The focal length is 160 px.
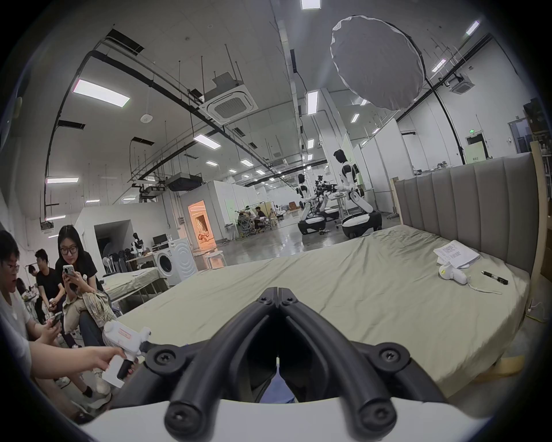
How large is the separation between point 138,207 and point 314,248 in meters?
7.850

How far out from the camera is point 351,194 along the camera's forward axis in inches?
102.70

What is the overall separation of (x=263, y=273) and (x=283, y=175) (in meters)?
8.331

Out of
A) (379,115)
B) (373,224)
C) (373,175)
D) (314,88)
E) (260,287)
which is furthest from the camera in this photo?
(379,115)

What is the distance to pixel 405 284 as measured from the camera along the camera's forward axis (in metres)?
0.435

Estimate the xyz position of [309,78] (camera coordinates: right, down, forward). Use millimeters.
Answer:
(1311, -5474, 4646)

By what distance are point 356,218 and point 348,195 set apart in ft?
1.396

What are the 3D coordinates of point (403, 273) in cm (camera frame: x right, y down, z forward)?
(50.9, 20.7, 49.9)

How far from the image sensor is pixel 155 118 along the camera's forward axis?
4092 mm

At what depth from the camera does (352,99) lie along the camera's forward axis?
19.528 feet

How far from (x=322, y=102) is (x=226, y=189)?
6473 mm

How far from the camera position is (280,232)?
6.108m

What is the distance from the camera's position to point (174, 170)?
7525 mm

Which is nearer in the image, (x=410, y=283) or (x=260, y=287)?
(x=410, y=283)

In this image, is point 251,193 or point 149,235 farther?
point 251,193

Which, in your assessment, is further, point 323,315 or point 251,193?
point 251,193

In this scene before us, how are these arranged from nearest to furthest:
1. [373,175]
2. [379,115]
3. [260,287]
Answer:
[260,287] → [373,175] → [379,115]

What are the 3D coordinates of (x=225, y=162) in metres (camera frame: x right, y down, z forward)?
(-3.030, -3.540, 9.251)

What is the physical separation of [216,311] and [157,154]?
8790mm

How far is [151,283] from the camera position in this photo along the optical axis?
1749mm

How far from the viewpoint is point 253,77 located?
13.396 ft

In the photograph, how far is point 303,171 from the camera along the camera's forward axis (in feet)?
28.921

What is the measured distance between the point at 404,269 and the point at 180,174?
25.432ft
